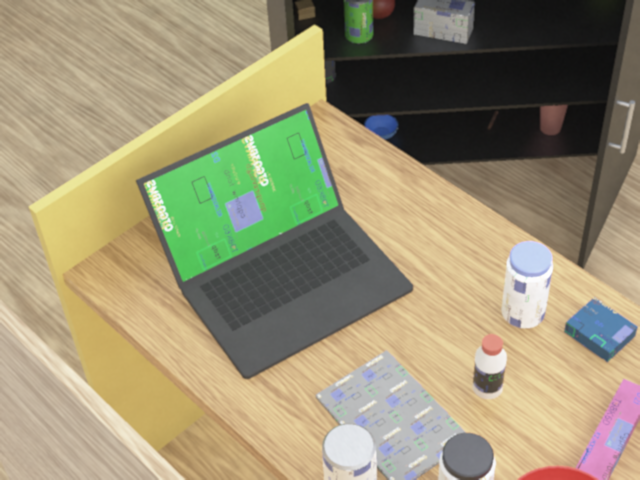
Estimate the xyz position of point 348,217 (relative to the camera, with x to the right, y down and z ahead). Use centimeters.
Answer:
(4.9, -3.9, 198.7)

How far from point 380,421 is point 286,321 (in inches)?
9.37

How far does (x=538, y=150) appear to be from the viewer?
9.904ft

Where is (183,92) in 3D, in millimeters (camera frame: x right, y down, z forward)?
(-384, -415, 3249)

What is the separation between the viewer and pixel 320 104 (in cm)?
220.3

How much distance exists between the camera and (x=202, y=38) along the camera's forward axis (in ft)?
11.179

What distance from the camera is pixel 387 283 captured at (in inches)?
74.22

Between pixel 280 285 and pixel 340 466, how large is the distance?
0.421 m

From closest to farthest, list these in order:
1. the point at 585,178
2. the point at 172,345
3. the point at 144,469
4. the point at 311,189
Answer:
the point at 144,469 < the point at 172,345 < the point at 311,189 < the point at 585,178

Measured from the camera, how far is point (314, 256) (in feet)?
6.331

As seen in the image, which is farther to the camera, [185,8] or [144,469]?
[185,8]

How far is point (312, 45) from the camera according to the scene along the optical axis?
2.105m

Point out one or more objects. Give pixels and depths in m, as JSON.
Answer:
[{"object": "box", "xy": [600, 329], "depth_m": 1.786}, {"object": "jar", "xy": [527, 284], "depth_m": 1.740}]

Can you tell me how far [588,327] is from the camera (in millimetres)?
1789

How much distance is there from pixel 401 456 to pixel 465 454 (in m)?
0.180

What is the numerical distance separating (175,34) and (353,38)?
0.851 metres

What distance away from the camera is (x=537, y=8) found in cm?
282.8

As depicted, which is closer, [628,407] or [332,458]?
[332,458]
